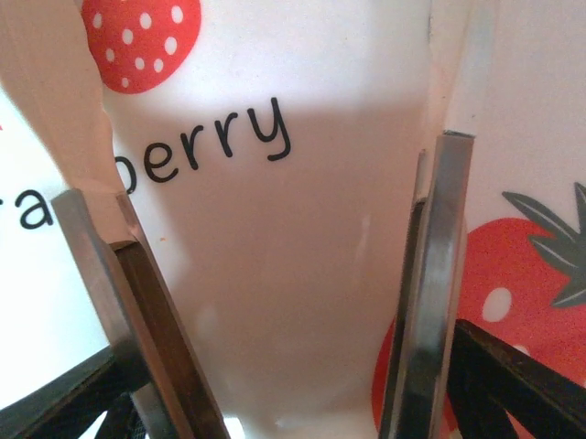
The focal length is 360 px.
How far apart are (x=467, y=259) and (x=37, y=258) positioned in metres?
0.117

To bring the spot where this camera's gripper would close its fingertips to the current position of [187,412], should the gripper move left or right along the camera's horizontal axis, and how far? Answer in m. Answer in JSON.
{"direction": "left", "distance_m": 0.026}

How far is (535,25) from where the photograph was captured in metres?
0.093

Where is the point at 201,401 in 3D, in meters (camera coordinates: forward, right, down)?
(0.082, -0.021, 0.041)

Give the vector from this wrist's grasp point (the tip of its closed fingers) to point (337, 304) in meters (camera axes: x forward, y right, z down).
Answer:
(0.000, 0.010, -0.010)

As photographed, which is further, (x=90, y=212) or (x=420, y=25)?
(x=420, y=25)

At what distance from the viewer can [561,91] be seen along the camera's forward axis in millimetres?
94

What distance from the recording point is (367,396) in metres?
0.097

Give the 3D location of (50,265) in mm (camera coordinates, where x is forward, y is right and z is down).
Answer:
(97, -67, 12)

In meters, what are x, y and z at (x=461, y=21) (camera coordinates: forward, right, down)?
(0.093, 0.044, -0.053)

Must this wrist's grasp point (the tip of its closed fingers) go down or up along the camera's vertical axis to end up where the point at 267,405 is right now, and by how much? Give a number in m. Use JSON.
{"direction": "down", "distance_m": 0.018}

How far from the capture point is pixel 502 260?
3.76 inches

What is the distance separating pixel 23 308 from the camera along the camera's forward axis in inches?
3.82

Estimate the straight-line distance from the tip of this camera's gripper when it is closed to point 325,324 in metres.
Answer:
0.008

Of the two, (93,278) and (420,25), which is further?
(420,25)

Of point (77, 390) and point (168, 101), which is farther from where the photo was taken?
point (168, 101)

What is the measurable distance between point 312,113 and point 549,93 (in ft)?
0.207

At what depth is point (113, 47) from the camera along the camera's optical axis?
0.310ft

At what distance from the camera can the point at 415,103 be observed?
9.4 centimetres

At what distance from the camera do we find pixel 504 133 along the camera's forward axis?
0.094m

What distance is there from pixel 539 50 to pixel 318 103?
0.060 meters

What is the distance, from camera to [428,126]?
0.094 meters

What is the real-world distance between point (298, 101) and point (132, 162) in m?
0.047

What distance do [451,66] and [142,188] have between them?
0.089 metres

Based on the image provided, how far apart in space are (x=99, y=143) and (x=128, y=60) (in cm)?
2.5
